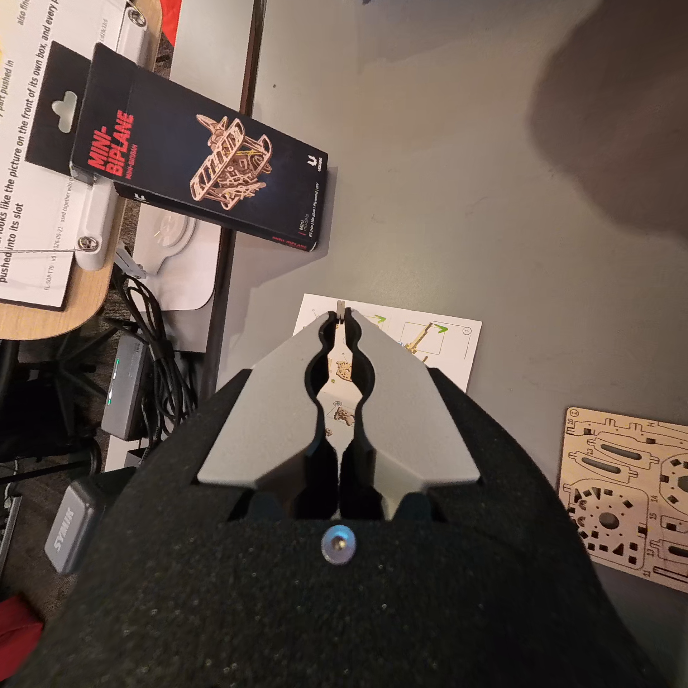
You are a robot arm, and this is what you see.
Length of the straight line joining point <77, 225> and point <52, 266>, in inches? about 1.4 inches
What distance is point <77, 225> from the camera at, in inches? about 8.6 inches
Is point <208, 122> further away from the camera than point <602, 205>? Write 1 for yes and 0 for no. 1
